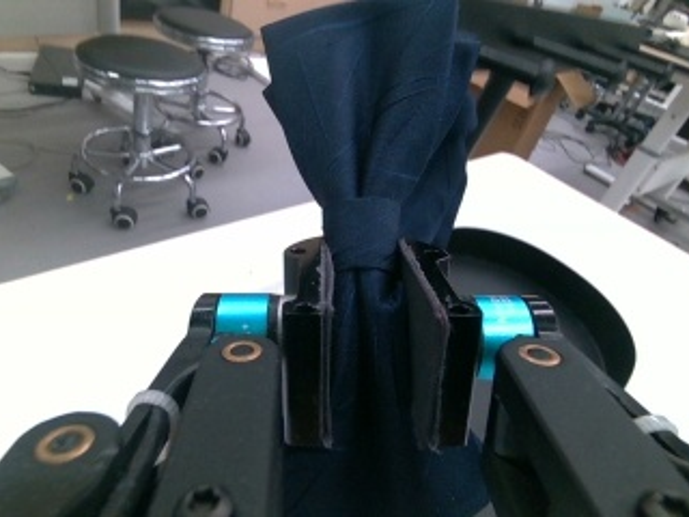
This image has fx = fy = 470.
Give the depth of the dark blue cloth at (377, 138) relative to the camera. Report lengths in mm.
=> Approximately 105 mm.
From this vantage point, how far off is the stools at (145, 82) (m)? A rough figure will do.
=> It's 1.06 m away.
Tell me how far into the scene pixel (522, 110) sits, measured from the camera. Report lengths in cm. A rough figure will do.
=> Somewhere near 187 cm.
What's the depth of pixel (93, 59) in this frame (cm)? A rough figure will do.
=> About 105 cm.
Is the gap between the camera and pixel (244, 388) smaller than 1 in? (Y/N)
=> N
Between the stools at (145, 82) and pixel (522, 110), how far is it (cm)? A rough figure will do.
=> Approximately 142 cm.
